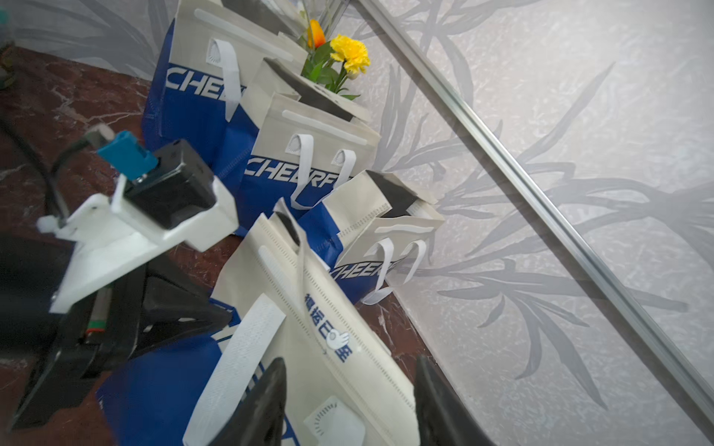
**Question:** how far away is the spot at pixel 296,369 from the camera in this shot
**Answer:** 183 mm

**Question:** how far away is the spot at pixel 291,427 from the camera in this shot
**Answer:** 180 mm

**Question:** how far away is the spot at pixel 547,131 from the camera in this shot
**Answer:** 490 mm

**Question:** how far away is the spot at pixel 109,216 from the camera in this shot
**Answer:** 127 mm

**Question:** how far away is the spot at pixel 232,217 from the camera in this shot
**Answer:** 145 mm

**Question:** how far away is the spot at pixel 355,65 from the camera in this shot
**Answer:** 427 mm

